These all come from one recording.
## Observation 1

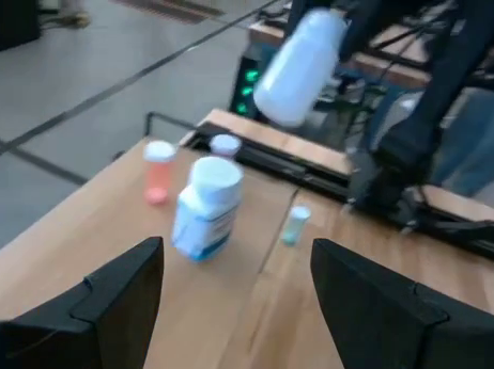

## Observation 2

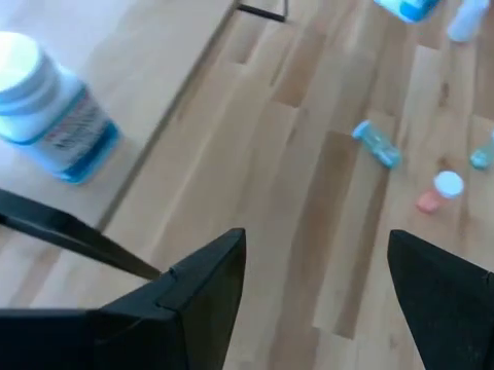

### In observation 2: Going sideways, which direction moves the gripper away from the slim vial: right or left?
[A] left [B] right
[A] left

